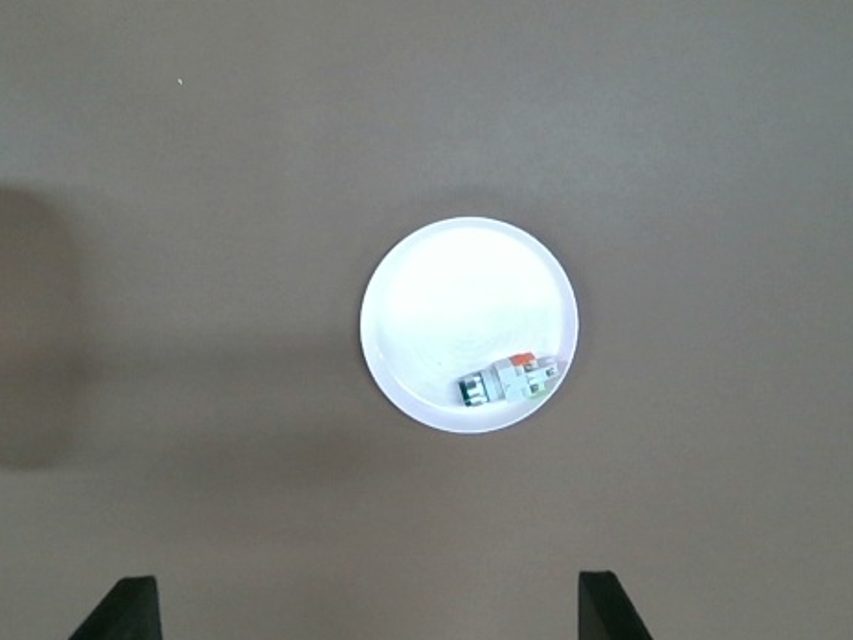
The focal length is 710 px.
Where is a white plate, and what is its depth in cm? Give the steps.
Position in the image: (471, 293)
Opposite edges: (424, 421), (514, 228)
Apparent span = sqrt((514 - 424)^2 + (421 - 228)^2) = 213 px
Real span ≈ 18.3 cm
Distance from the camera = focal length * real span / apparent span = 710 * 18.3 / 213 = 61.0 cm
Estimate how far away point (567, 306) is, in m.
0.61
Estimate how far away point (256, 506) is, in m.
0.65
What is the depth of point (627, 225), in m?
0.61
